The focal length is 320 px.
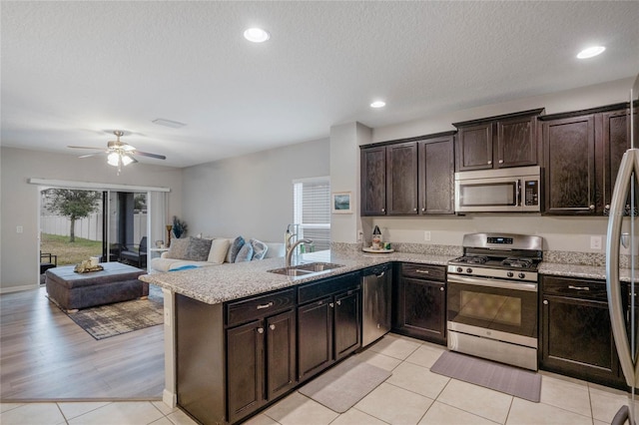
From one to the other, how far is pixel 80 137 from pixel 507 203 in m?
5.88

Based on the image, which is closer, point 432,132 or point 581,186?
point 581,186

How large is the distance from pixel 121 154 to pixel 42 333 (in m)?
2.50

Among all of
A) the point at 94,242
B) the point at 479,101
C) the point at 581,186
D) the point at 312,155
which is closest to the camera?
the point at 581,186

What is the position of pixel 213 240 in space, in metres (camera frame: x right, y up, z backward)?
(-2.08, -0.56, -6.26)

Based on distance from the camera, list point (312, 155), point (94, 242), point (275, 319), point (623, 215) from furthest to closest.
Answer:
point (94, 242) → point (312, 155) → point (275, 319) → point (623, 215)

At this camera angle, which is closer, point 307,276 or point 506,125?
point 307,276

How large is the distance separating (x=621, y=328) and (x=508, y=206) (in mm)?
2256

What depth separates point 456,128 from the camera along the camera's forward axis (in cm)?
356

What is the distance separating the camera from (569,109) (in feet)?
10.2

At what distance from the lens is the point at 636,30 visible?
83.6 inches

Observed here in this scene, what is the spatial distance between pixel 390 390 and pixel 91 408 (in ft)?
7.32

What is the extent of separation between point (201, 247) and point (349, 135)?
380 centimetres

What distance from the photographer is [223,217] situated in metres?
6.91

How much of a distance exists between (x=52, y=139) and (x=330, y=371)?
5.47 metres

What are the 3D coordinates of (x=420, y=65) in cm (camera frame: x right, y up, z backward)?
(83, 120, -261)

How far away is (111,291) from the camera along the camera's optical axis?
4.81 m

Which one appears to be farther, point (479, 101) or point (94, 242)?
point (94, 242)

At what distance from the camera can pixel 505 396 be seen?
2459 millimetres

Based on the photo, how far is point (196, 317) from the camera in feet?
6.96

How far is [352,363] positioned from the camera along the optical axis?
298cm

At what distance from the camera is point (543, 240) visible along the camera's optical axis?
10.6ft

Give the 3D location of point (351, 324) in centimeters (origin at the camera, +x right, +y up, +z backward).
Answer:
(31, -107, -305)
